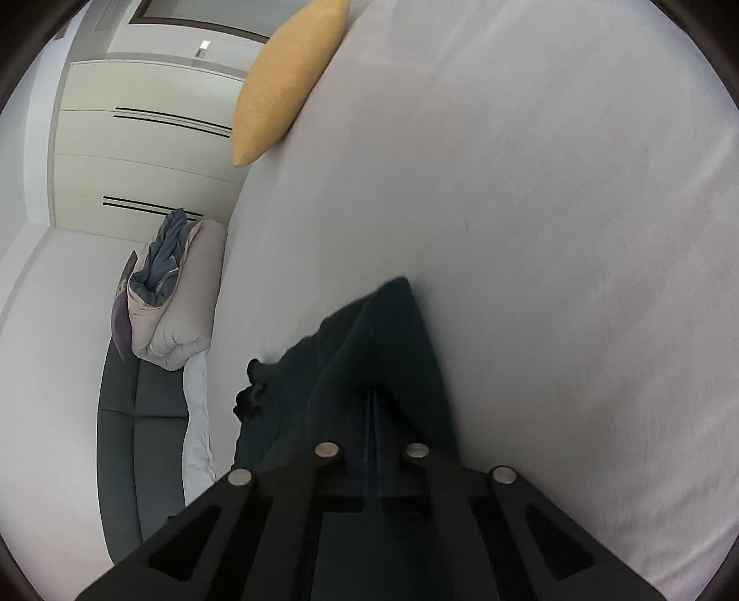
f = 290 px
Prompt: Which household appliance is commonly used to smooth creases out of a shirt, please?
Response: An iron

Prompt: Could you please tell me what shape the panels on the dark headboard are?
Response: Rectangular

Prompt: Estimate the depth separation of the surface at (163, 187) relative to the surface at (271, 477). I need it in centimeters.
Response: ~137.1 centimetres

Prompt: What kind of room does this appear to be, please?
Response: A bedroom

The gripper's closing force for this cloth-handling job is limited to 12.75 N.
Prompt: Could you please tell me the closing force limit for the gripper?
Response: 12.75 N

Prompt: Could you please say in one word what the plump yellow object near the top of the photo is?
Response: Pillow

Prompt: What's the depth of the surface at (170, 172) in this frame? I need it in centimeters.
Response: ~139.7 centimetres

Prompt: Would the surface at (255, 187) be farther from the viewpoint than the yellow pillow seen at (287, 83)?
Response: yes

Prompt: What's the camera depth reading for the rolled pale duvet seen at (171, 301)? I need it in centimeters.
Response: ~95.5 centimetres

